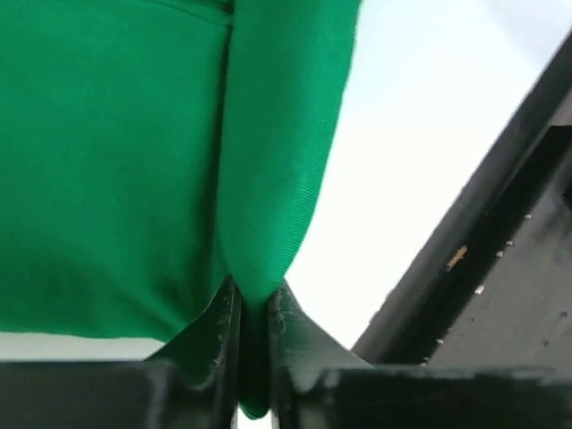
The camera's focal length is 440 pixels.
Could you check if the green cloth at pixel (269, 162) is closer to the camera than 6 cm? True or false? false
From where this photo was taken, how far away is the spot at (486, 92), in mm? The camera is 204 mm from the spot at (486, 92).
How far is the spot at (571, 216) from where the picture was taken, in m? Roughly 0.238 m from the viewpoint.
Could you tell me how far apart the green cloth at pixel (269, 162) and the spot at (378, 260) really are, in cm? Looks like 8.4 cm.
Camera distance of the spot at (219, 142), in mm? 152 mm, roughly.
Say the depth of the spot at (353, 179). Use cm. 18.3 cm from the camera.
